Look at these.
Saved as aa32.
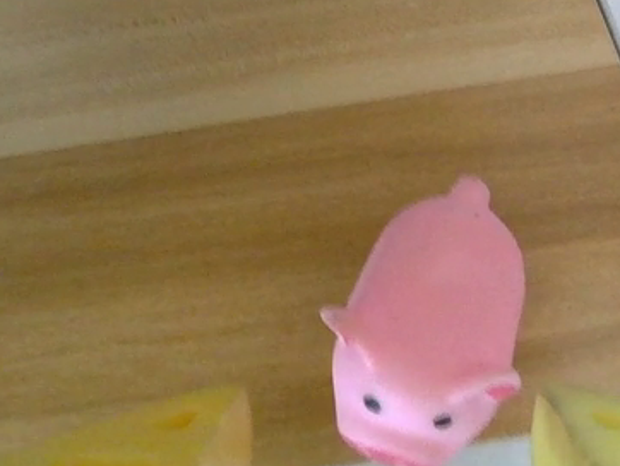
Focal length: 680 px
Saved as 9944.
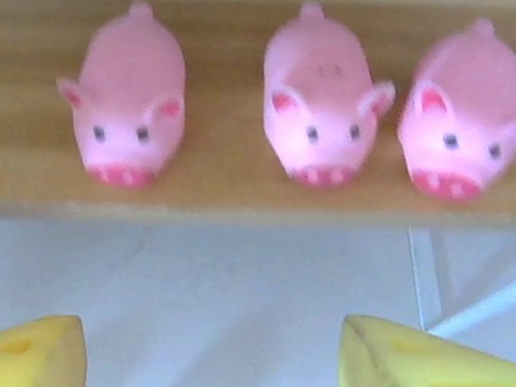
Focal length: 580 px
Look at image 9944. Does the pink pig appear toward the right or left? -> Left
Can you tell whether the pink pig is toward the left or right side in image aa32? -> Right
